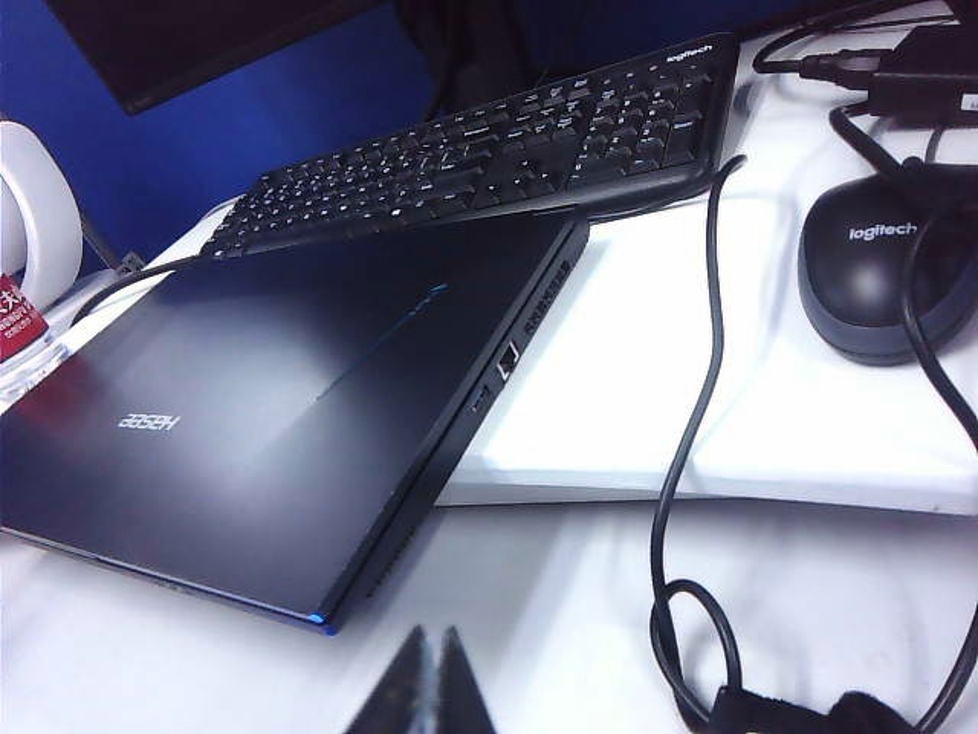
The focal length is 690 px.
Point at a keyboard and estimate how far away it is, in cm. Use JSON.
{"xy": [622, 136], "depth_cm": 41.1}
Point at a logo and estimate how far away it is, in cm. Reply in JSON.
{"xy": [880, 230], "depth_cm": 22.7}
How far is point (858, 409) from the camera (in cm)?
22.0
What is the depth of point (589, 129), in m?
0.434
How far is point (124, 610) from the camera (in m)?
0.367
